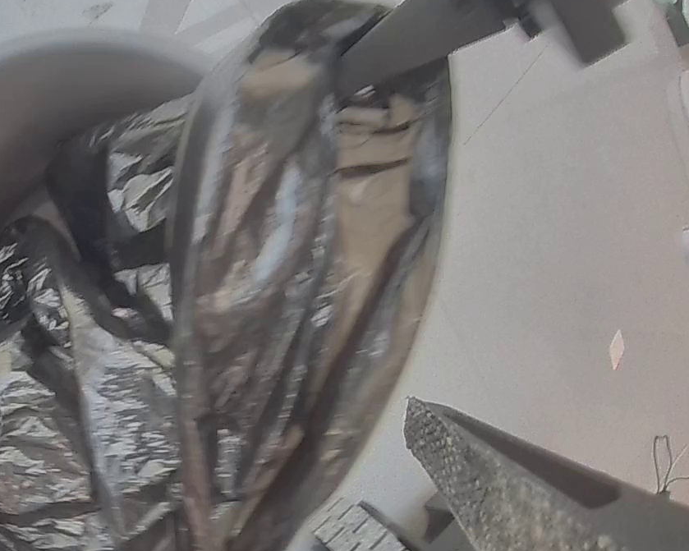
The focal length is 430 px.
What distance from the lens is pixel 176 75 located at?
0.175 meters

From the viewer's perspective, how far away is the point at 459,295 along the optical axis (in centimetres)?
62.5

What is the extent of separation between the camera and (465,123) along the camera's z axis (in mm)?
649

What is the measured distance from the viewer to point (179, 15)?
39.2cm

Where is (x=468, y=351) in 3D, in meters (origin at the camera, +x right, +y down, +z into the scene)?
(0.177, 0.107, 0.637)

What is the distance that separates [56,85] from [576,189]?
918 mm

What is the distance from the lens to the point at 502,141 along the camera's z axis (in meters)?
0.701

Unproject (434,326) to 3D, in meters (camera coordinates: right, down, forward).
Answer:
(0.120, 0.068, 0.602)

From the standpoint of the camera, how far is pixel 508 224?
698 mm

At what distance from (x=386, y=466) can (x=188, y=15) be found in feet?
1.946

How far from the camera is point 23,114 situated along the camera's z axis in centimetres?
15.4

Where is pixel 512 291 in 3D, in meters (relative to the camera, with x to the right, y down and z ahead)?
(0.264, 0.029, 0.699)

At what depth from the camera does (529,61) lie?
2.561 feet

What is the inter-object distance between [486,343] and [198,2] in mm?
603

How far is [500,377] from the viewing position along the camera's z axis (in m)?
0.682

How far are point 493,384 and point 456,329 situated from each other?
0.411 feet
